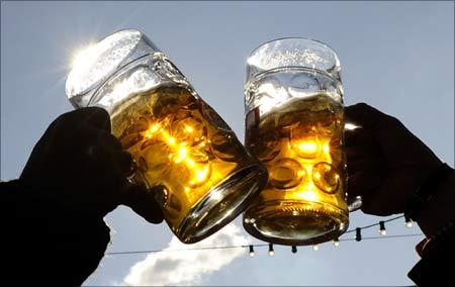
**Question:** Work out how long the beer mug seen at (167,132) is. (in inches)
**Answer:** My estimate is 7.3 inches.

**Question:** Test: the beer mug seen at (167,132) width greater than 8 inches? Write 1 for yes and 0 for no.
**Answer:** 0

**Question:** camera to the beer mug seen at (167,132) distance pls
(in inches)
**Answer:** Its depth is about 29.7 inches.

